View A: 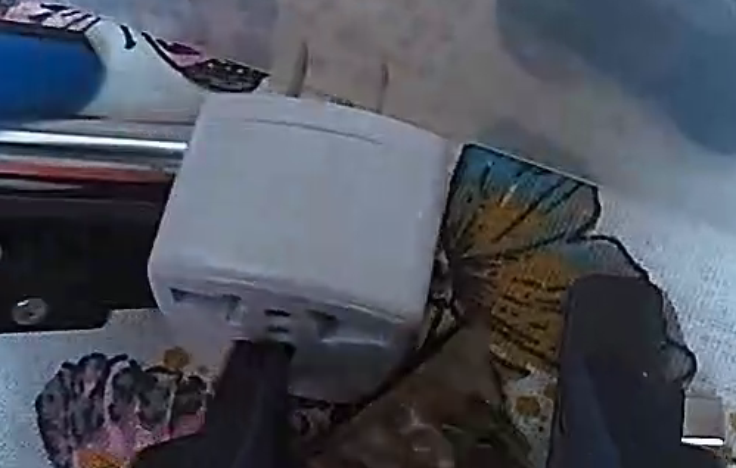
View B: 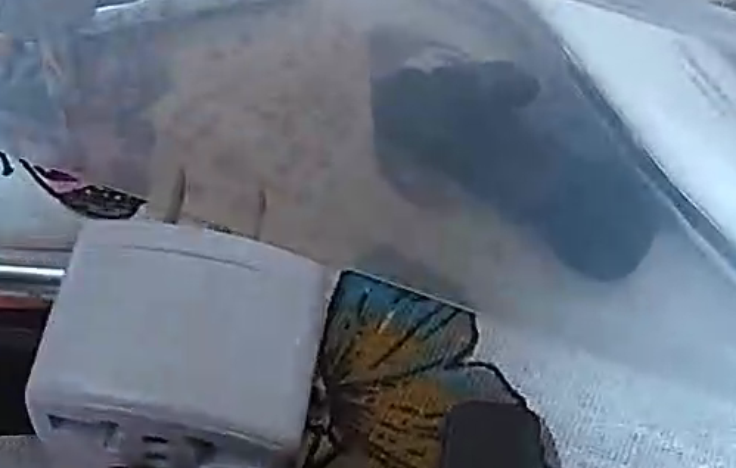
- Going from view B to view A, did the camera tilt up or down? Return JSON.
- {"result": "down"}
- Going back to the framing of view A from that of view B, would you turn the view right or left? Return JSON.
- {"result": "left"}
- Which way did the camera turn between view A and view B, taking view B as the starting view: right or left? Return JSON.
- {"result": "left"}
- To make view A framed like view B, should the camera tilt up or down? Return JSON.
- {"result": "up"}
